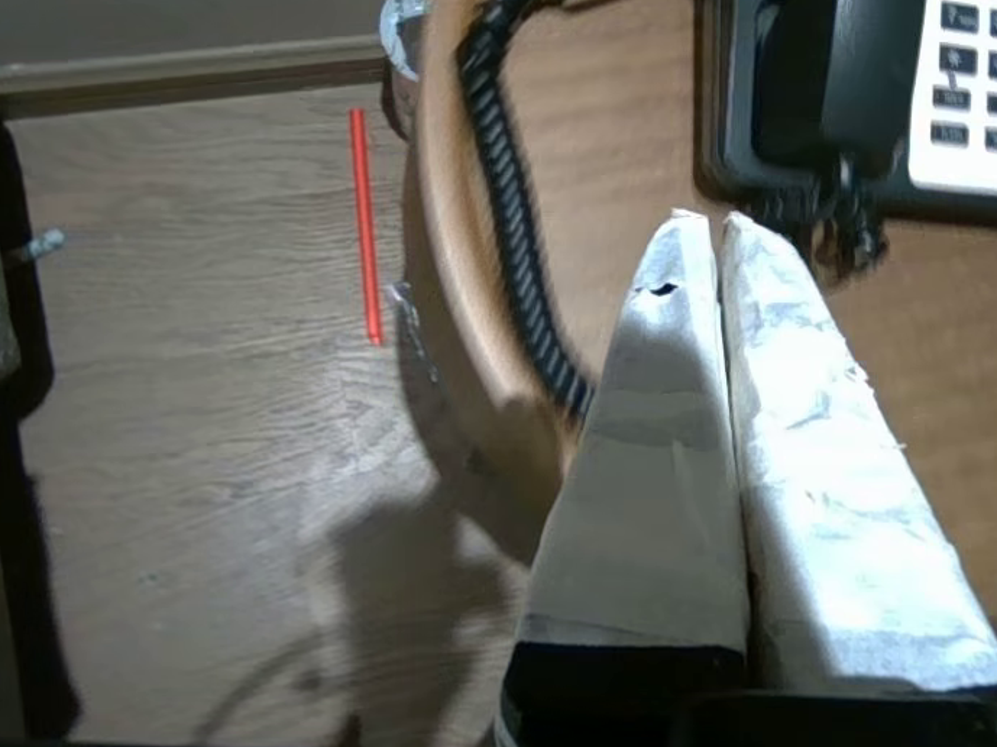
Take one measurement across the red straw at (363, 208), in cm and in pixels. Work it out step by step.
Actual size ≈ 23.6 cm
Edge pixels: (355, 109), (374, 345)
Apparent size = √((374 - 355)² + (345 - 109)²) = 237 px
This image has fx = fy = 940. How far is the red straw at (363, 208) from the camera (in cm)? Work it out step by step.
Distance = focal length × actual size / apparent size = 940 × 23.6 / 237 = 93.6 cm
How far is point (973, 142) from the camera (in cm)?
34.2
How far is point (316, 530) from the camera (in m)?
0.86
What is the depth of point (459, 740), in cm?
86.6
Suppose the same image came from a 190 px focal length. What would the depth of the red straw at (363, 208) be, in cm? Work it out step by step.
Distance = focal length × actual size / apparent size = 190 × 23.6 / 237 = 18.9 cm
